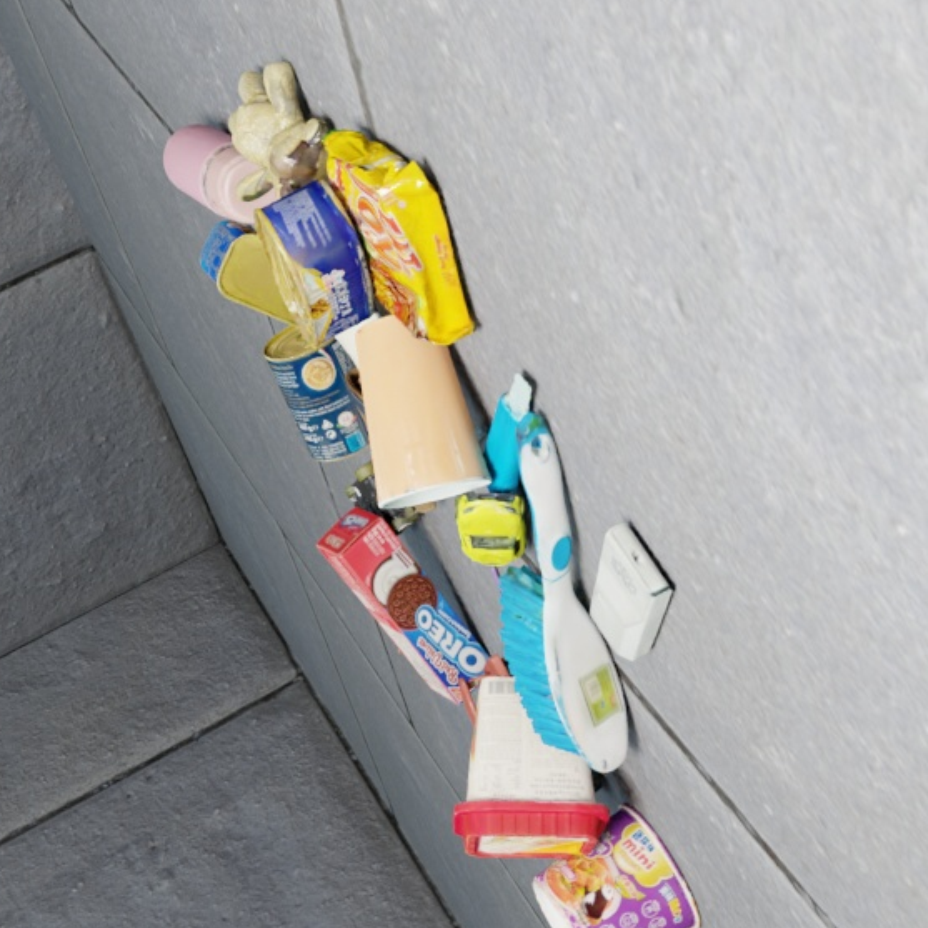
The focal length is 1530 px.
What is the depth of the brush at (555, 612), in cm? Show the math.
Opposite edges: (519, 431), (612, 773)
Actual span across the line of sight ~ 24.0 cm
Span in the image = sqrt((612 - 519)**2 + (773 - 431)**2) = 354 px
Depth = focal length * actual span / span in the image = 1530 * 24.0 / 354 = 103.7 cm
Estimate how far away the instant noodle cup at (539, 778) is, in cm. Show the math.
Opposite edges: (505, 675), (505, 858)
Actual span across the line of sight ~ 14.3 cm
Span in the image = 858 - 675 = 183 px
Depth = focal length * actual span / span in the image = 1530 * 14.3 / 183 = 119.6 cm
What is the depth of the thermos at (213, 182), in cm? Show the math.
Opposite edges: (168, 138), (253, 223)
Actual span across the line of sight ~ 10.5 cm
Span in the image = sqrt((253 - 168)**2 + (223 - 138)**2) = 120 px
Depth = focal length * actual span / span in the image = 1530 * 10.5 / 120 = 133.9 cm
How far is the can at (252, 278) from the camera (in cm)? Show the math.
Opposite edges: (229, 221), (275, 319)
Actual span across the line of sight ~ 9.1 cm
Span in the image = sqrt((275 - 229)**2 + (319 - 221)**2) = 108 px
Depth = focal length * actual span / span in the image = 1530 * 9.1 / 108 = 128.9 cm
